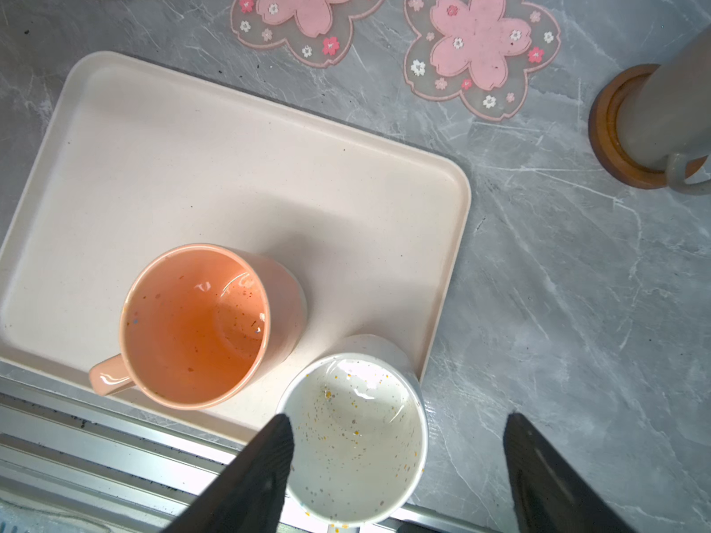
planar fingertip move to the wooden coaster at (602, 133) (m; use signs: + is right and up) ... (0.191, 0.059)
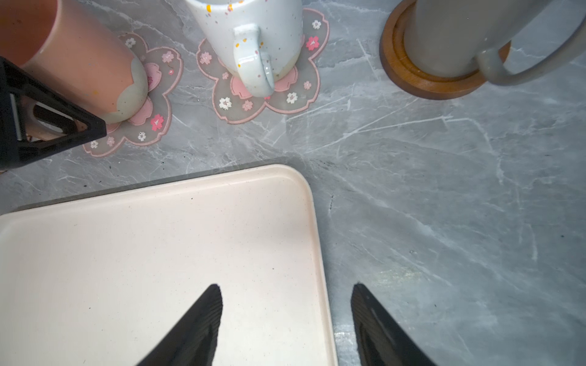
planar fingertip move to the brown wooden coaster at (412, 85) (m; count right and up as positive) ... (0.120, 0.073)
